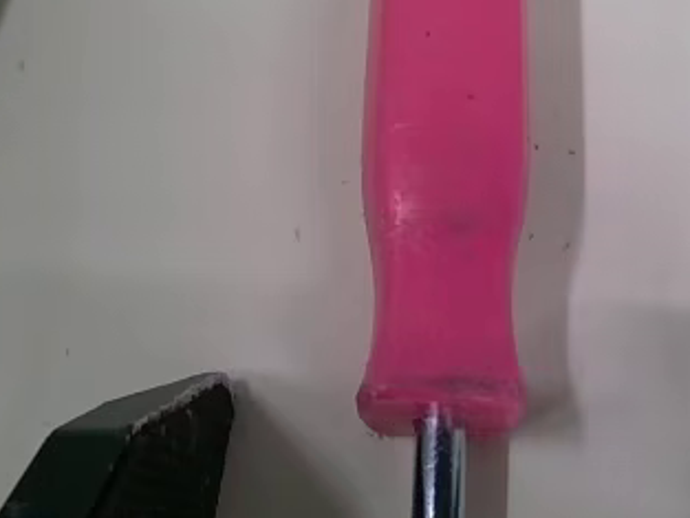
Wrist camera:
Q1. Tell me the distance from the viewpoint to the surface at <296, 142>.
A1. 0.120 meters

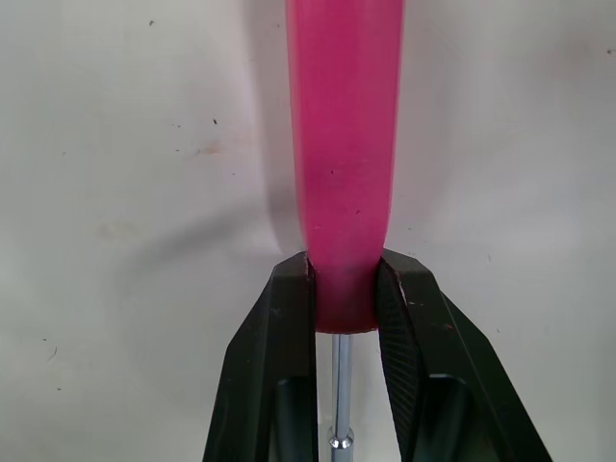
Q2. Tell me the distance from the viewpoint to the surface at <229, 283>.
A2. 0.111 meters

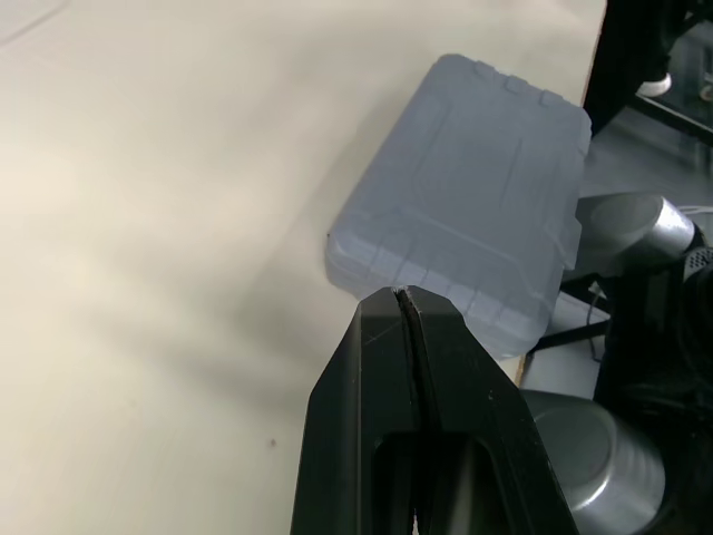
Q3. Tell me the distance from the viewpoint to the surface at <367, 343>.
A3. 0.068 meters

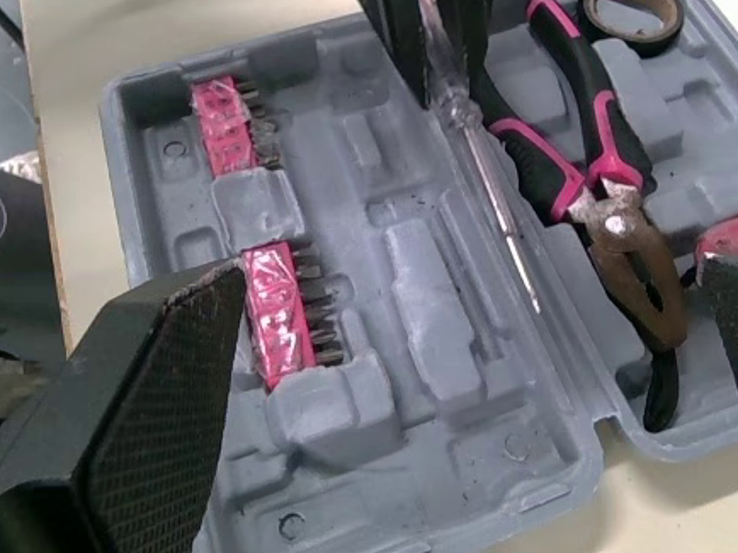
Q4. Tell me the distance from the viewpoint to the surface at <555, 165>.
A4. 0.223 meters

